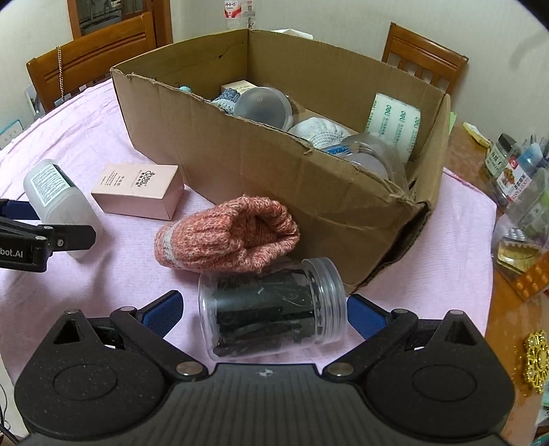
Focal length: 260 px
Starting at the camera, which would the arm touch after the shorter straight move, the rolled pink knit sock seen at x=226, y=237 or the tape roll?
the rolled pink knit sock
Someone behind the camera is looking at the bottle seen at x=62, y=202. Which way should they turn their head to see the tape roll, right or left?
right
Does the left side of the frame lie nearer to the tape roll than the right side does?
no
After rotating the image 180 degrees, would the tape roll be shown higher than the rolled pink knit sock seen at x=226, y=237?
no
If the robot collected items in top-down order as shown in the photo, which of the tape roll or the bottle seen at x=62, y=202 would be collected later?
the bottle
